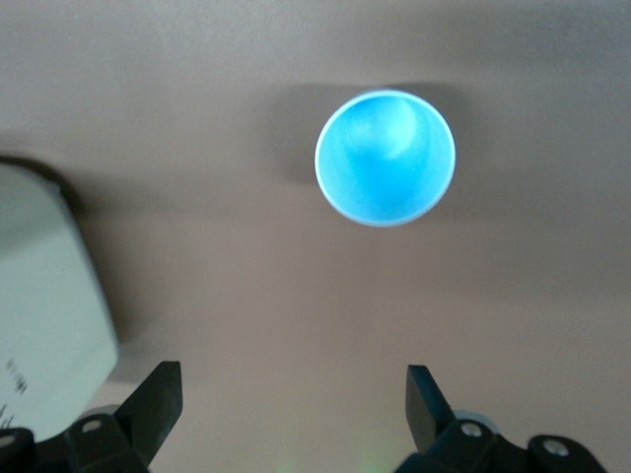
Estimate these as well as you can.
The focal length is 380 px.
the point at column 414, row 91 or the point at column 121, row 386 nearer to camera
The point at column 414, row 91
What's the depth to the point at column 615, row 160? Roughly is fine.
11 in
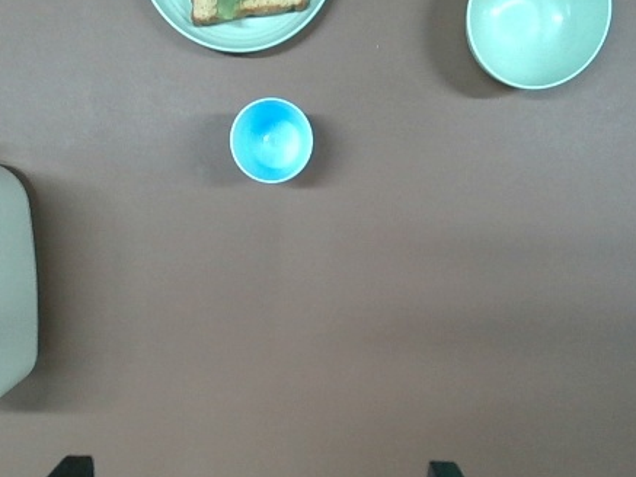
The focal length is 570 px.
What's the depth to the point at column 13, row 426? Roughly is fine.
25 in
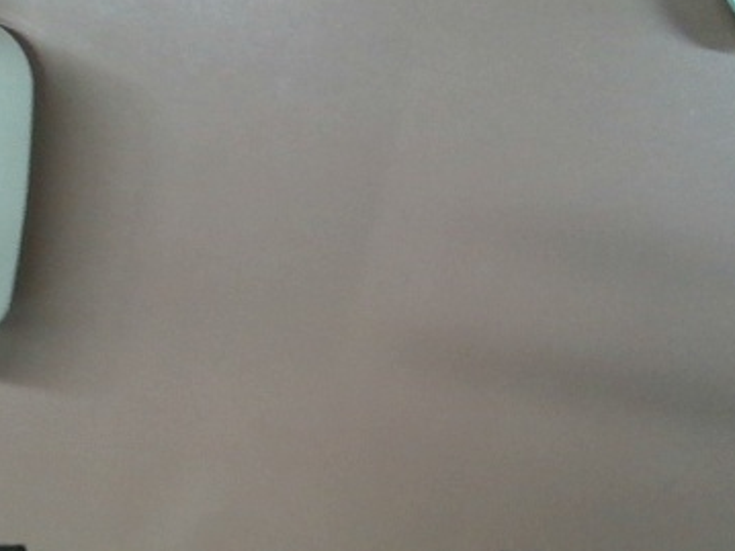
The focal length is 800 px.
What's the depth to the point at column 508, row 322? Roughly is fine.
25 in
